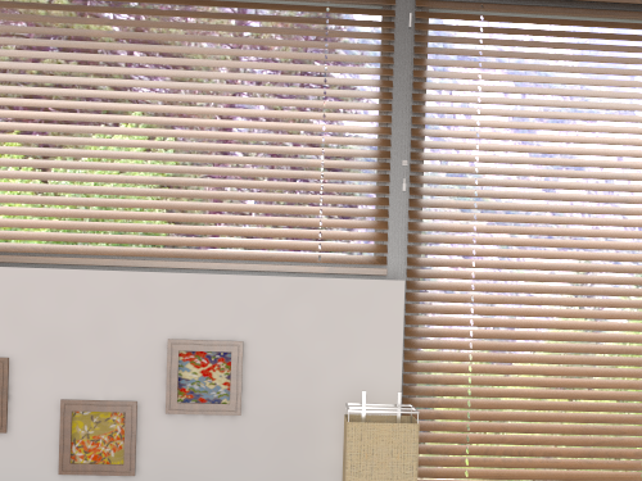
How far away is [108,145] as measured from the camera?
3.37m

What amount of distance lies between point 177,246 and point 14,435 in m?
0.73

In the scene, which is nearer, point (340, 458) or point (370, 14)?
point (340, 458)

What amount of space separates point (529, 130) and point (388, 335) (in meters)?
0.84

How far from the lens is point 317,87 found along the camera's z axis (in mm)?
3460

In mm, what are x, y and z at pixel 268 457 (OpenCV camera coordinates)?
(-141, 588, 3072)

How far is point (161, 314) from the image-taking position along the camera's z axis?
3083 mm

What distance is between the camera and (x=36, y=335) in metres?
3.08

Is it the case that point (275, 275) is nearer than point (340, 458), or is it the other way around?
point (340, 458)

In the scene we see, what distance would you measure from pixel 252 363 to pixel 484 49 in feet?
3.96

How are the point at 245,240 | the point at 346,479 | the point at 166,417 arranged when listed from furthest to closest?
1. the point at 245,240
2. the point at 166,417
3. the point at 346,479

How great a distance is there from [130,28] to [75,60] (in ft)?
0.62

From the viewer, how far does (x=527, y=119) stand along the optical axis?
3467 mm

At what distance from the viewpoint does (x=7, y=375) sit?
10.0 ft

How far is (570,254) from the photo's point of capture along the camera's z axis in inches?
134

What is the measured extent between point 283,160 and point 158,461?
0.95m

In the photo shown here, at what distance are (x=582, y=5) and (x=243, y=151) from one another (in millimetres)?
1118

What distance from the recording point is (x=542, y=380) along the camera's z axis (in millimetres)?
3378

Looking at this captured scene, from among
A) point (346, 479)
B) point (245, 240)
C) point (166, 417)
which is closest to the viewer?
point (346, 479)

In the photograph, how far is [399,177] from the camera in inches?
135

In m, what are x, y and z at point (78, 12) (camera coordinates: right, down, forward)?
(-0.71, -0.67, 3.46)

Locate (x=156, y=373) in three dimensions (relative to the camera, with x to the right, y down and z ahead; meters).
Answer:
(-0.44, 0.36, 3.08)

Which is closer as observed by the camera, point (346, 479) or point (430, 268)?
point (346, 479)
